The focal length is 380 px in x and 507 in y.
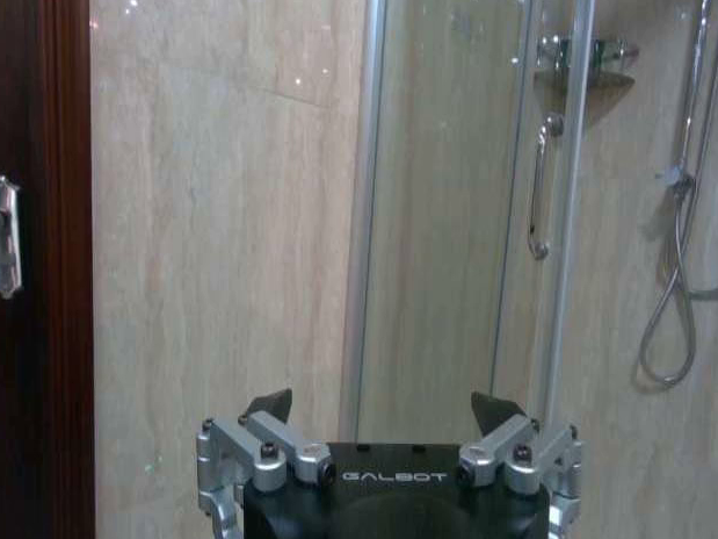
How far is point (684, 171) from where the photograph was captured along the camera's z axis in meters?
1.020

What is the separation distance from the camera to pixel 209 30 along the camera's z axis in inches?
26.15

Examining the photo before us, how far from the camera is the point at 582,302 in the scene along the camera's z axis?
47.72 inches

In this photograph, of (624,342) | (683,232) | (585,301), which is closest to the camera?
(683,232)

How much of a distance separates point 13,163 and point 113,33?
22.8 cm

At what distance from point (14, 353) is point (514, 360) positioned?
0.829m

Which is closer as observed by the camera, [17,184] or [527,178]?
[527,178]

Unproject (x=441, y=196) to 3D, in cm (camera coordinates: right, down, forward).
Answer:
(15.3, -10.0, 69.7)

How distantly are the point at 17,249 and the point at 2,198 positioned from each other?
62mm

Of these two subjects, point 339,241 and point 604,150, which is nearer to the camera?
point 339,241

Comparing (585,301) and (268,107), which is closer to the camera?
(268,107)

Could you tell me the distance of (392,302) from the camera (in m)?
0.794

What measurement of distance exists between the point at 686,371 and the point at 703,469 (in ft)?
0.631

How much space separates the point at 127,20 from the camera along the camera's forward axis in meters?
0.597

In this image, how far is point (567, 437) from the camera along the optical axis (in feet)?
0.465

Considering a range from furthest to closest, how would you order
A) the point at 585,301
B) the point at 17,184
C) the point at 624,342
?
the point at 585,301 → the point at 624,342 → the point at 17,184

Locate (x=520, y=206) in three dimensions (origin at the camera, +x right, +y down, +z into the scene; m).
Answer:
(0.247, -0.072, 0.573)

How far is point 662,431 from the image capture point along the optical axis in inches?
40.62

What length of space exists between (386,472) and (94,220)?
2.134 feet

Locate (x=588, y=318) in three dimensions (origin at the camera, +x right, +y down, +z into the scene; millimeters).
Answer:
(741, 120, 1196)

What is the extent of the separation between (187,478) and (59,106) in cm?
51.7

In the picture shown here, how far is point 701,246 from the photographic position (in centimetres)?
99.1

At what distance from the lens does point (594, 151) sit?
1209mm
